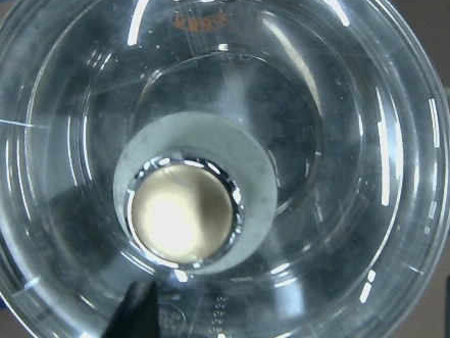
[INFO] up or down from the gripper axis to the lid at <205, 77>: Up
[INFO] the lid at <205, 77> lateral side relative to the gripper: Left
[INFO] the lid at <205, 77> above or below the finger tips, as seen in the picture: Above
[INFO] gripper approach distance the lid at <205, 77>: 16.9 cm
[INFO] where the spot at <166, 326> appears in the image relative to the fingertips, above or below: Below
